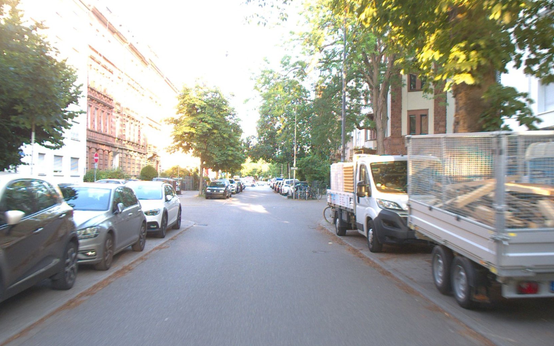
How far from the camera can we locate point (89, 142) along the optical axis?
46486mm

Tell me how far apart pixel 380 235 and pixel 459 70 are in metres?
3.98

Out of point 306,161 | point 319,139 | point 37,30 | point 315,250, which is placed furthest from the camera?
point 306,161

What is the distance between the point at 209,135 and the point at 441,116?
20449 millimetres

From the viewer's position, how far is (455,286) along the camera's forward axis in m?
7.31

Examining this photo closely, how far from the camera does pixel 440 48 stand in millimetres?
10110

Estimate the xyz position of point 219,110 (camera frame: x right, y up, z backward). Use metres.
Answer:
(-4.98, 5.20, -47.06)

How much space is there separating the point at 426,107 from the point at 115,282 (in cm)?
4385

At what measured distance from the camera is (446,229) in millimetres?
7371

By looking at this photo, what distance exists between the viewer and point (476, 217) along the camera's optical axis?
251 inches

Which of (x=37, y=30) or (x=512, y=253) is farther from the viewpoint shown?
(x=37, y=30)

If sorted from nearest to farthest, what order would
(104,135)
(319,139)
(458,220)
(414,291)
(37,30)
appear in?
(458,220)
(414,291)
(37,30)
(319,139)
(104,135)

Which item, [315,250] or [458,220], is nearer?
[458,220]

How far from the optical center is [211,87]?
1889 inches

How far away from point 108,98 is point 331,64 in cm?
2344

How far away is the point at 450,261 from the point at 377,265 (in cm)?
300

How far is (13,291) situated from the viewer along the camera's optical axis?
5686mm

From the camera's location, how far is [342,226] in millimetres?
16079

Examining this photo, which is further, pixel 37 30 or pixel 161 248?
pixel 161 248

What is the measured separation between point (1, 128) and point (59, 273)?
31.9 feet

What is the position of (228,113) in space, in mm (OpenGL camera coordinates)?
(-4123, 4890, -46361)

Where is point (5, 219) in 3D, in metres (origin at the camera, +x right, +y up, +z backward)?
(-2.85, -0.46, -5.65)

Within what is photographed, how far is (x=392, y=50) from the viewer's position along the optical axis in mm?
15293
